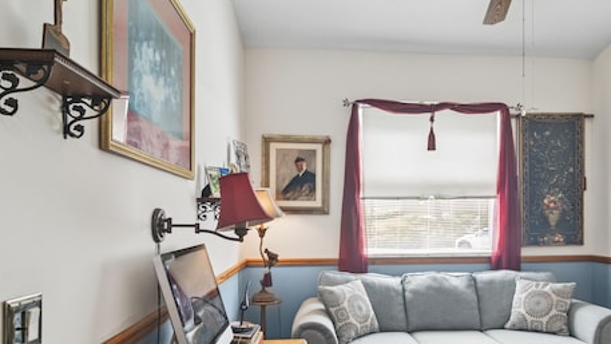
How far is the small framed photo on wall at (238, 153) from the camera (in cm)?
335.0
